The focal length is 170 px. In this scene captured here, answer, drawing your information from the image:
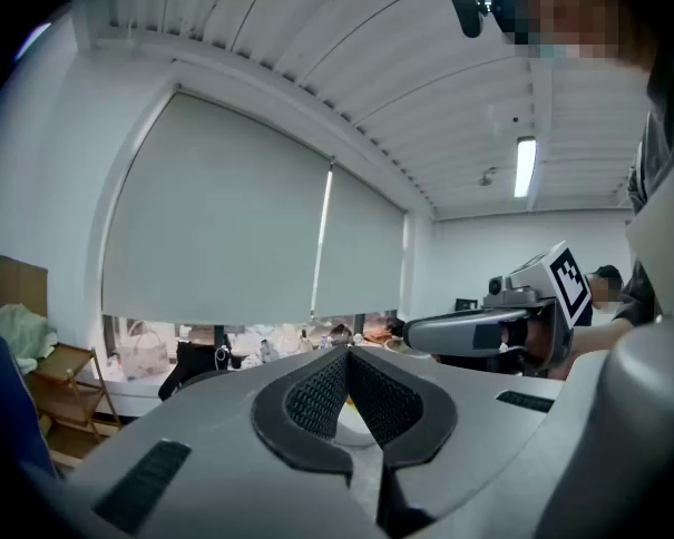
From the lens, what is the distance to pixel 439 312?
295.4 centimetres

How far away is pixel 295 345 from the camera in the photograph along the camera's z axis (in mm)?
1355

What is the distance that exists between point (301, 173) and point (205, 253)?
1121mm

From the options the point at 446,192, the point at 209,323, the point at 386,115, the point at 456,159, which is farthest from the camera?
the point at 446,192

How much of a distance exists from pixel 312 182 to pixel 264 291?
115.6 cm

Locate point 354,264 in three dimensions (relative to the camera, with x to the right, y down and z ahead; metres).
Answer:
(0.214, -0.060, 2.007)

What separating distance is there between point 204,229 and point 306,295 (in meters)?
1.031

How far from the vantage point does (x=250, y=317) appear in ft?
4.120

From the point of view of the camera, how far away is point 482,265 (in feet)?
8.329

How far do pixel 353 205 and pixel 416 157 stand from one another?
1100 mm

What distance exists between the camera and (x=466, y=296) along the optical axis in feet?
8.780

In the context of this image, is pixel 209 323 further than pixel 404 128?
No

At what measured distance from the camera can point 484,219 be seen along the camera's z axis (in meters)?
2.585

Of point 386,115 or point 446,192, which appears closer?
point 386,115

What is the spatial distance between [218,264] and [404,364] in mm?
1362

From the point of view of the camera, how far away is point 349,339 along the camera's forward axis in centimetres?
186.9

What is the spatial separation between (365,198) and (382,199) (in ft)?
1.343

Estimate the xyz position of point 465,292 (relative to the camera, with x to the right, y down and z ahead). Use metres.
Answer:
(2.412, 0.448, 2.702)

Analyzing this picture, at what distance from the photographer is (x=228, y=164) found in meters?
1.067

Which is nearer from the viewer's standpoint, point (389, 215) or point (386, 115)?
point (386, 115)

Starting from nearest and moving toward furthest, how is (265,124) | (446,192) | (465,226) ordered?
(265,124)
(446,192)
(465,226)

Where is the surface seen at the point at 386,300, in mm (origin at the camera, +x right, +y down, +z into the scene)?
(740, 468, 2471)

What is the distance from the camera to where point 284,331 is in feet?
5.552
